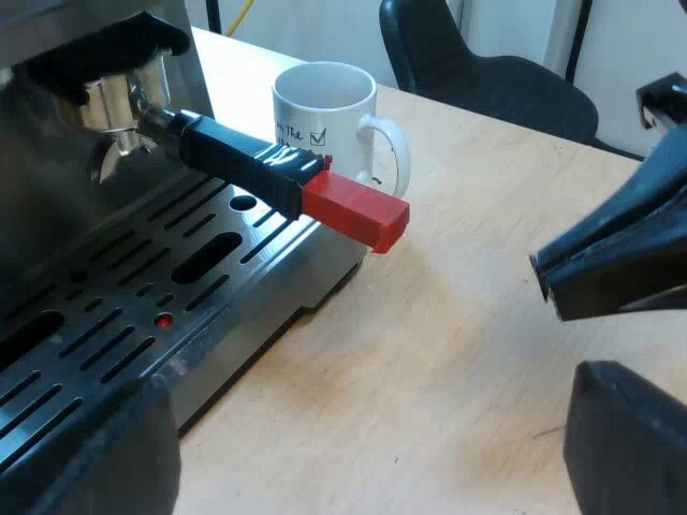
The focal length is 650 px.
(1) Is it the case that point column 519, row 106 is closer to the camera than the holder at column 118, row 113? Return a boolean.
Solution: false
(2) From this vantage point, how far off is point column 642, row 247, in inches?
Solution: 8.9 inches
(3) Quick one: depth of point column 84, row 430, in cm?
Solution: 9.5 centimetres
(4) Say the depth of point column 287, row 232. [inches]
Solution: 16.9 inches
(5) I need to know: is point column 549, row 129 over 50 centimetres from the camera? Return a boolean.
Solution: true
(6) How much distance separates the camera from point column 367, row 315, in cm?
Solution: 45.4 centimetres
